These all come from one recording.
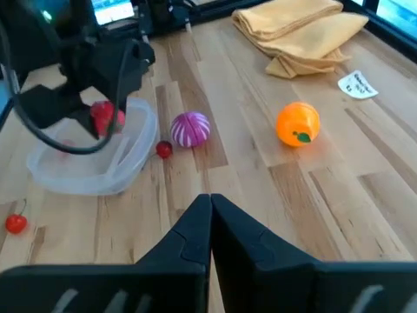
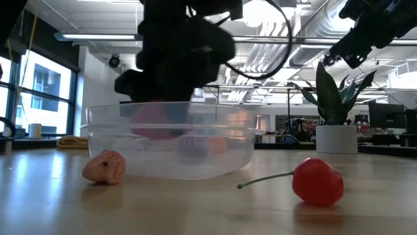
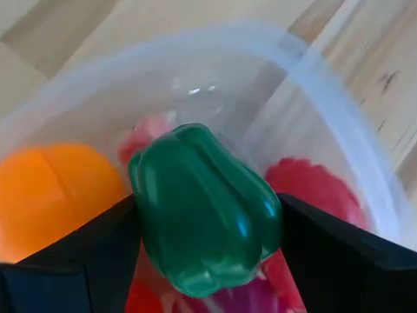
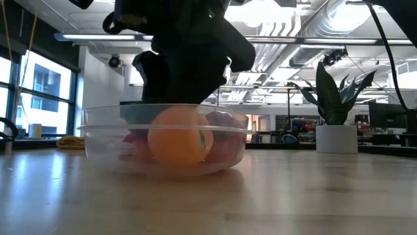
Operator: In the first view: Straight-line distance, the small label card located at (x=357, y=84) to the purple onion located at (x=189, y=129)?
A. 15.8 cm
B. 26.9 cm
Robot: B
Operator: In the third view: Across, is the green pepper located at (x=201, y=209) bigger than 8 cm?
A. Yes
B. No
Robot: B
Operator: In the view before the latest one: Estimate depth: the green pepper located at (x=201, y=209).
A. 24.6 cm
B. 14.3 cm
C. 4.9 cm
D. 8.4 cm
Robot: D
